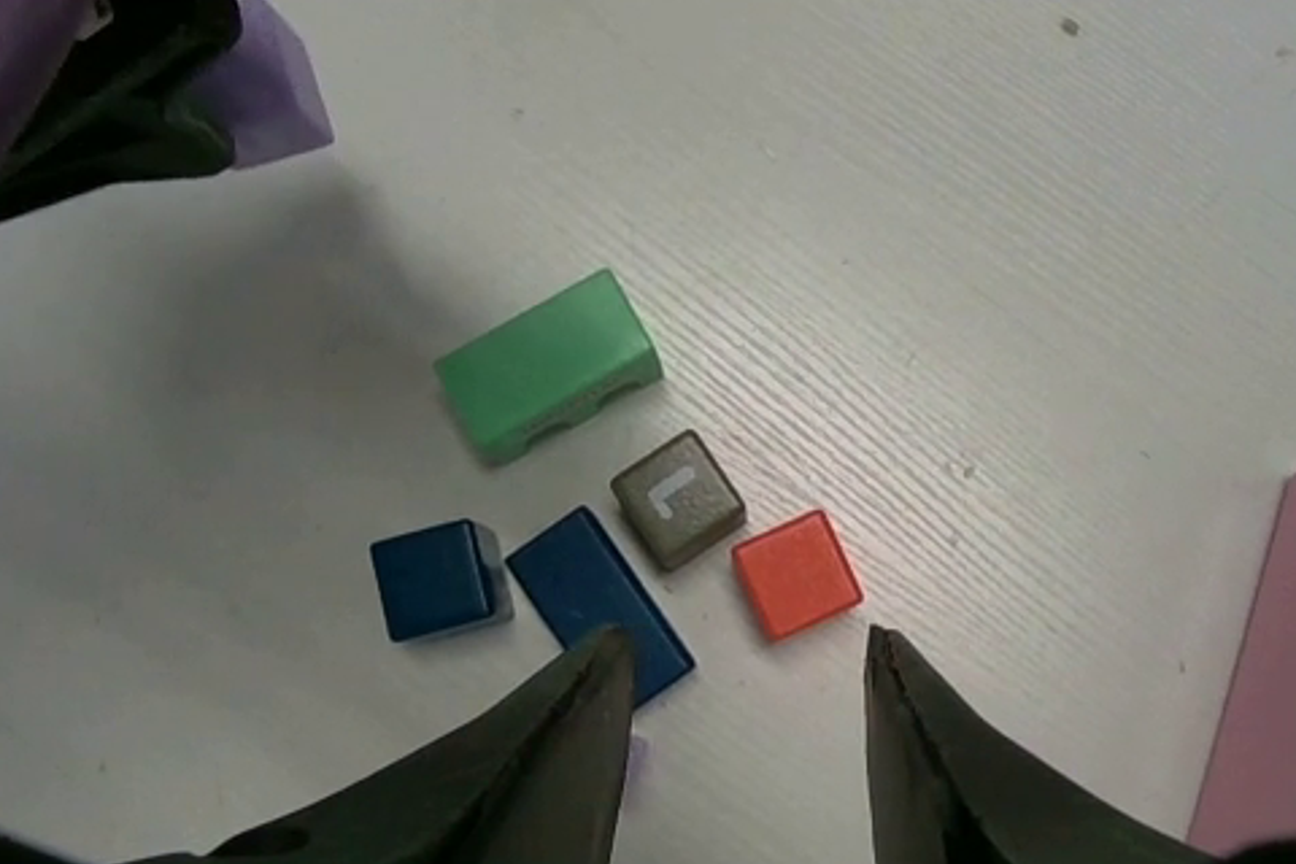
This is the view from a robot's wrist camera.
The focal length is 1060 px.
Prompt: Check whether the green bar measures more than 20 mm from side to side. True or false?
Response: True.

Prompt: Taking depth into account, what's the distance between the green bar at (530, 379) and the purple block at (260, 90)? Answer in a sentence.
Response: From the green bar at (530, 379) to the purple block at (260, 90) it is 98 mm.

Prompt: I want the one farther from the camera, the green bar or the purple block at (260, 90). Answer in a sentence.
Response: Between the green bar and the purple block at (260, 90), the object deeper in the scene is the green bar.

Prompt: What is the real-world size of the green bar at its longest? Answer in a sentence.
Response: A ruler laid along the green bar would read about 59 mm.

